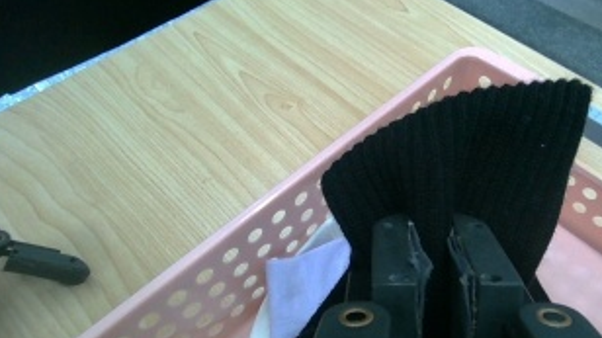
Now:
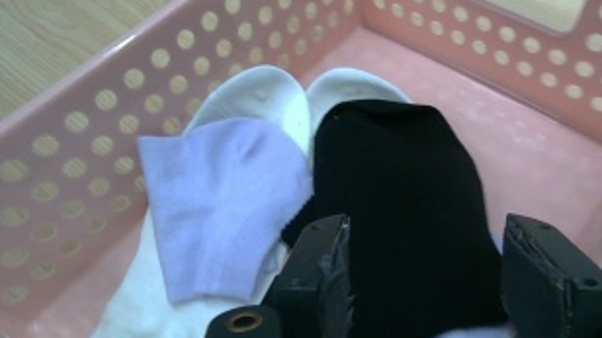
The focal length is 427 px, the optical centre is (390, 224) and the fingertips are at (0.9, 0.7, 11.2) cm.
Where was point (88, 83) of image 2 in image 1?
[246, 225]
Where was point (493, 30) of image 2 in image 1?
[577, 186]
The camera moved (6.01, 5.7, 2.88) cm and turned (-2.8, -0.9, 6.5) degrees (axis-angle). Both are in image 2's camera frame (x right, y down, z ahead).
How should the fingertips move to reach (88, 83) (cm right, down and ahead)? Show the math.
In image 1: (246, 225)
Lens distortion: small
With the camera's turn undone = (246, 225) rotated by (2.8, 0.9, -6.5) degrees = (253, 220)
Disparity in x = 253 - 88 = 165 px
Pixels from centre = 253 - 390 = -137 px
Depth = (focal length × move right - pixels from centre × move ahead) / disparity = (427 × 6.01 - (-137) × 2.88) / 165 = (2566.27 - (-394.56)) / 165 = 2960.83 / 165 = 17.9 cm
Right of the camera ≈ -12.8 cm
Down from the camera ≈ -6.0 cm
From the fingertips = (right, down, depth) - fingertips = (-12.8, -6.0, 17.9) - (0.9, 0.7, 11.2) = (-13.7, -6.7, 6.7) cm
Is that point where the fingertips would close? no
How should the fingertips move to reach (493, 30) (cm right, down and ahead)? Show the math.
In image 1: (577, 186)
Lens distortion: small
With the camera's turn undone = (577, 186) rotated by (2.8, 0.9, -6.5) degrees = (580, 143)
Disparity in y = 143 - 30 = 113 px
Pixels from centre = 143 - 224 = -81 px
Depth = (focal length × move down - pixels from centre × move ahead) / disparity = (427 × 5.7 - (-81) × 2.88) / 113 = (2433.9 - (-233.28)) / 113 = 2667.18 / 113 = 23.6 cm
Right of the camera = (x - centre x) × depth / focal length = (493 - 390) × 23.6 / 427 = 5.7 cm
Down from the camera = (y - centre y) × depth / focal length = (30 - 224) × 23.6 / 427 = -10.7 cm
From the fingertips = (right, down, depth) - fingertips = (5.7, -10.7, 23.6) - (0.9, 0.7, 11.2) = (4.8, -11.4, 12.4) cm
Is that point where the fingertips would close? no
